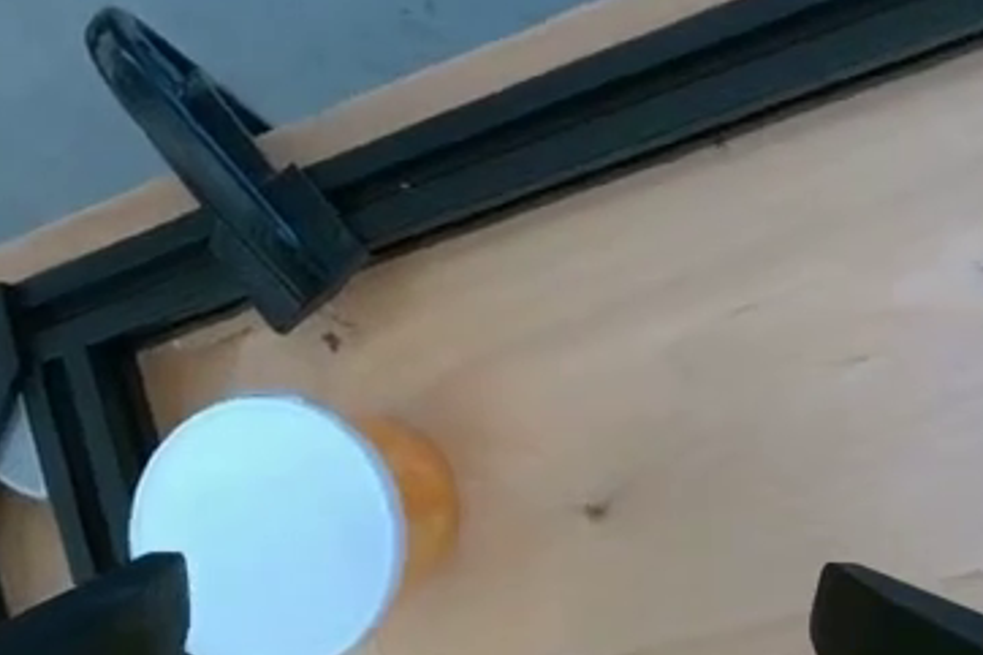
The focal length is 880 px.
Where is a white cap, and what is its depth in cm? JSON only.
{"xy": [267, 487], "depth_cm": 14.0}
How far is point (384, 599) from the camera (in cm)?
13.7
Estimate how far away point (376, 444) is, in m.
0.181
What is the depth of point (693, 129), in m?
0.170
